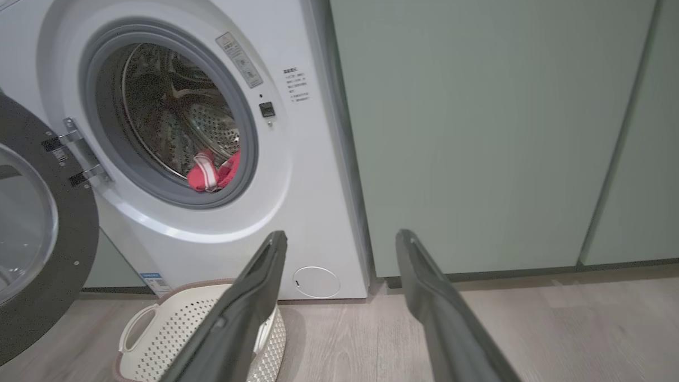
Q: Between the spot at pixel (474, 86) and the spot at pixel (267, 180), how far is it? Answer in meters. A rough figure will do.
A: The distance separating the spot at pixel (267, 180) and the spot at pixel (474, 86) is roughly 0.40 meters.
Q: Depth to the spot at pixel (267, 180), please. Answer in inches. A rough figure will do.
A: The distance from the camera to the spot at pixel (267, 180) is 22 inches.
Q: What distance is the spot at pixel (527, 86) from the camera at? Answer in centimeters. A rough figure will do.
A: The spot at pixel (527, 86) has a depth from the camera of 42 centimeters.
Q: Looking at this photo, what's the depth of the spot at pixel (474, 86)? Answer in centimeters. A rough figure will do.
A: From the lens, the spot at pixel (474, 86) is about 43 centimeters away.
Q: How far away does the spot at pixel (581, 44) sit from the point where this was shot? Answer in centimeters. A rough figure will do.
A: The depth of the spot at pixel (581, 44) is 39 centimeters.
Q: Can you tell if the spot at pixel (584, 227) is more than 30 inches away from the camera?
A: No.
